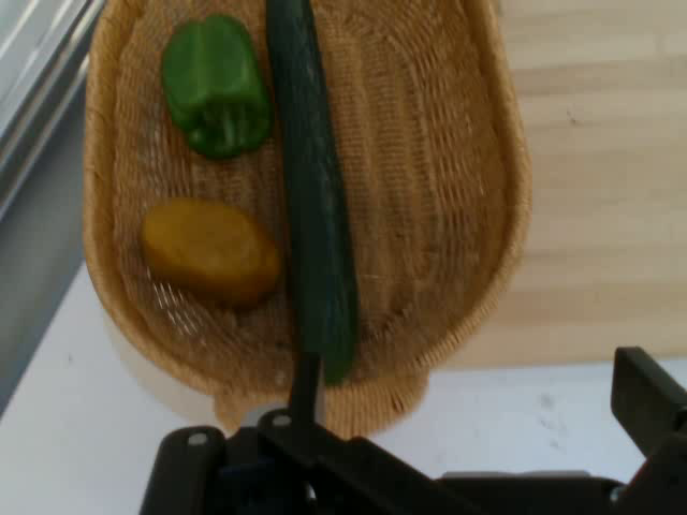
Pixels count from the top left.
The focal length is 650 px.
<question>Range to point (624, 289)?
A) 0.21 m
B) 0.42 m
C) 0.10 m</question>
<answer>B</answer>
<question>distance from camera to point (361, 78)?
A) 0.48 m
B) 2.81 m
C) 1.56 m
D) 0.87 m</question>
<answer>A</answer>
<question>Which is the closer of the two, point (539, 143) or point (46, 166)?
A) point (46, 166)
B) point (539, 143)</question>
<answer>B</answer>
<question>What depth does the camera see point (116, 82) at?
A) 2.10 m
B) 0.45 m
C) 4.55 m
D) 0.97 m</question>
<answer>B</answer>
